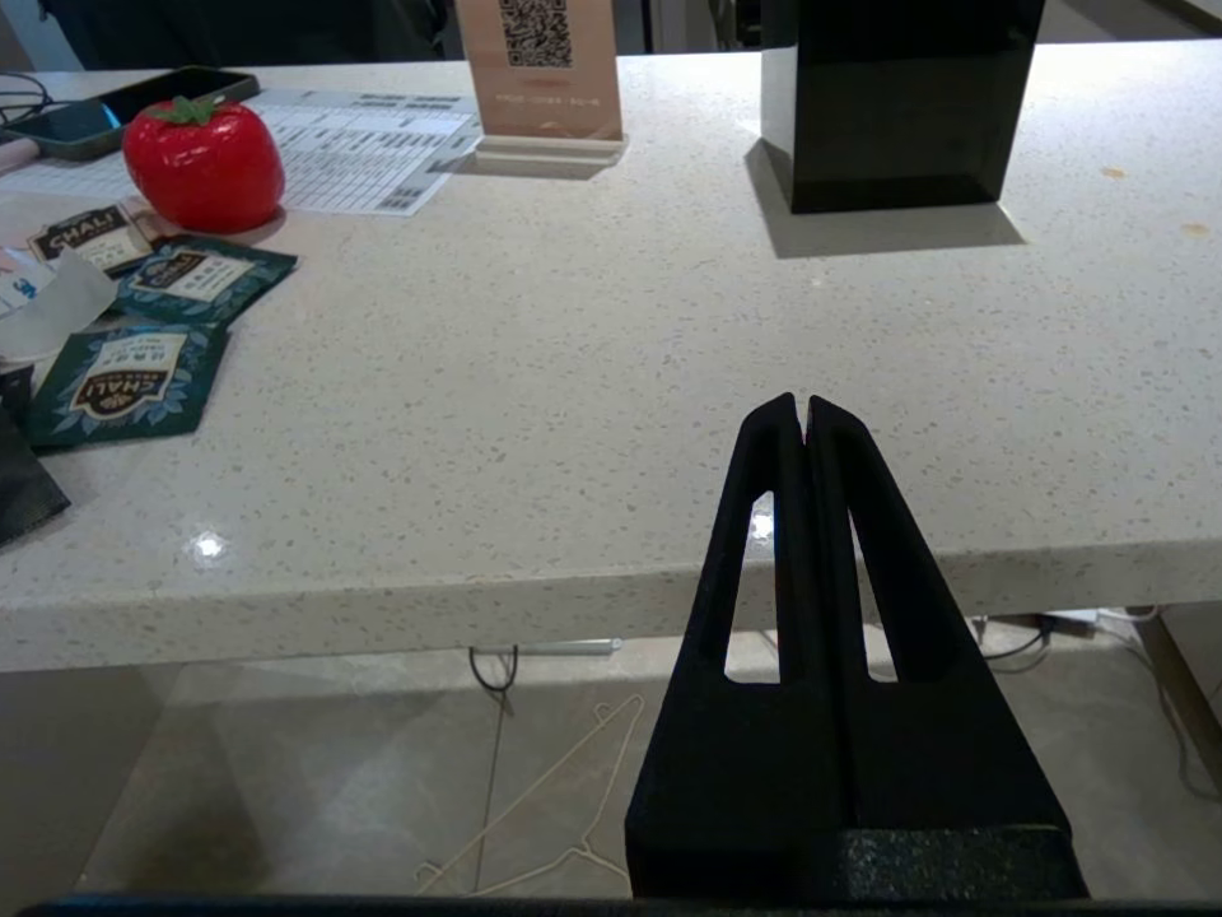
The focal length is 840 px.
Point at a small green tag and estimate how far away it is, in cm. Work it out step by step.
Position in the image: (126, 386)
Edges: (38, 393), (215, 374)
Size in the image = √((215 - 38)² + (393 - 374)²) = 178 px
Real size ≈ 7.7 cm
Depth = focal length × real size / size in the image = 840 × 7.7 / 178 = 36.3 cm
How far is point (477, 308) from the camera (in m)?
0.433
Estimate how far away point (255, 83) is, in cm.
67.9
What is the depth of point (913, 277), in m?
0.452
